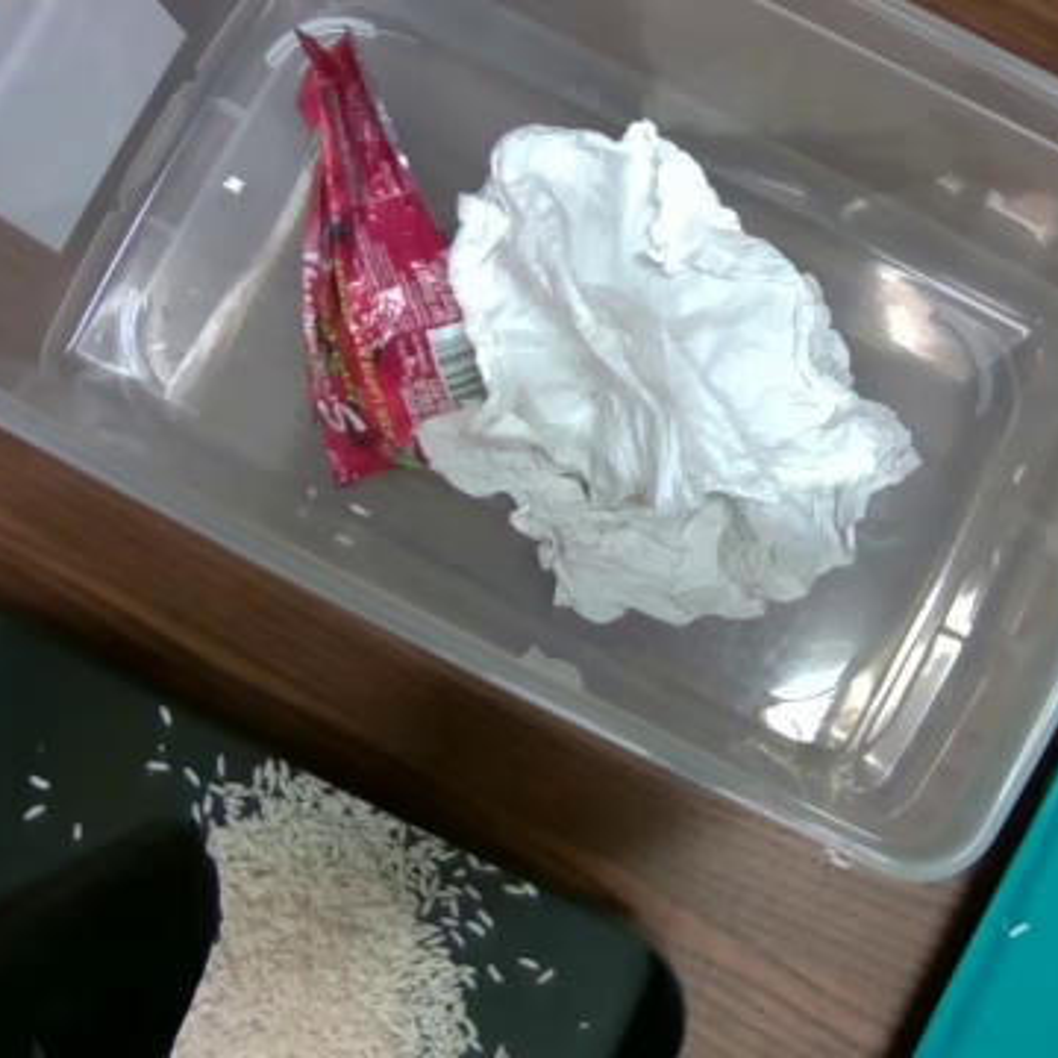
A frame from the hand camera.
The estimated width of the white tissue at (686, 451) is 11.5 centimeters.
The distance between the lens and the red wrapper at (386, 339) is 29.7 centimeters.
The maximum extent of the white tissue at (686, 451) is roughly 16.3 centimeters.
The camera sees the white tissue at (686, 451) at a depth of 28.7 centimeters.
